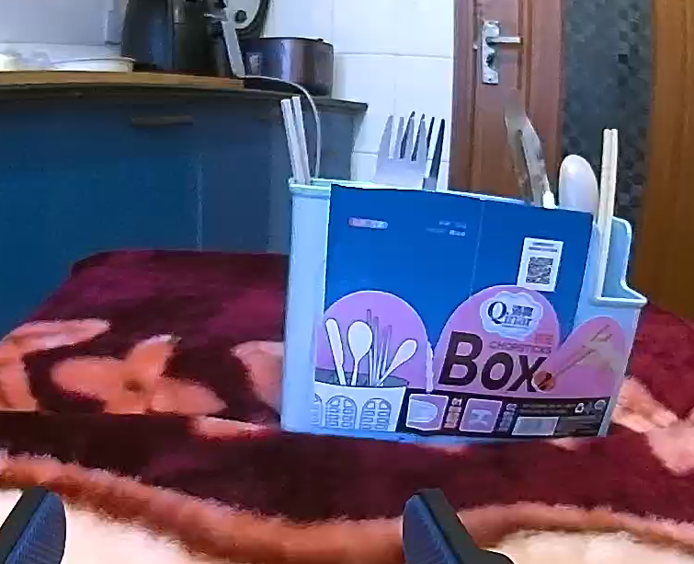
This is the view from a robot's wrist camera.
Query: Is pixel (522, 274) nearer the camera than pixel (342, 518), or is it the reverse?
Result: pixel (342, 518)
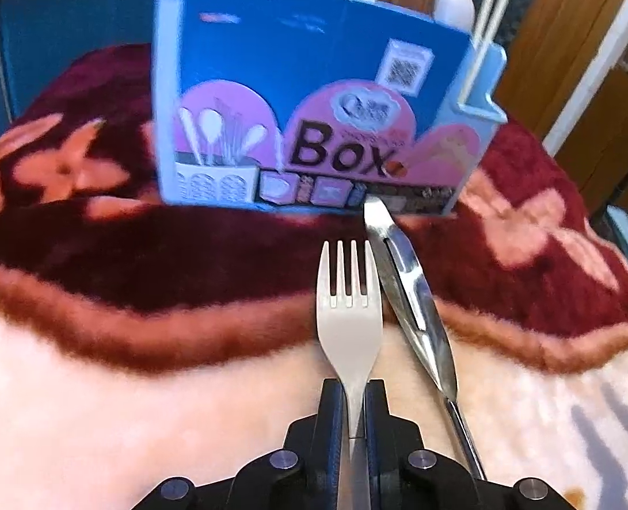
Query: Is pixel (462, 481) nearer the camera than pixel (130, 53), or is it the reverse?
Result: pixel (462, 481)
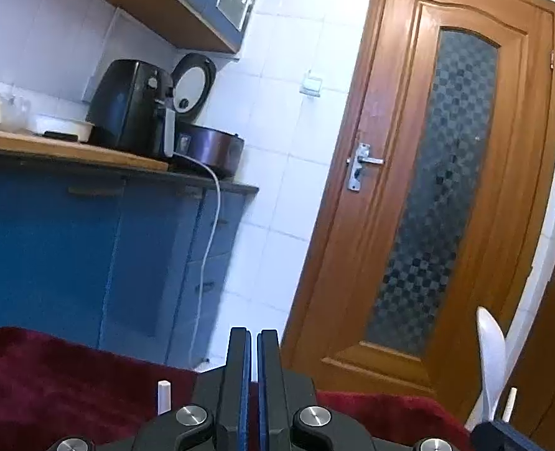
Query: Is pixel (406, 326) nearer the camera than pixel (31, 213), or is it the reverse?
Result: pixel (31, 213)
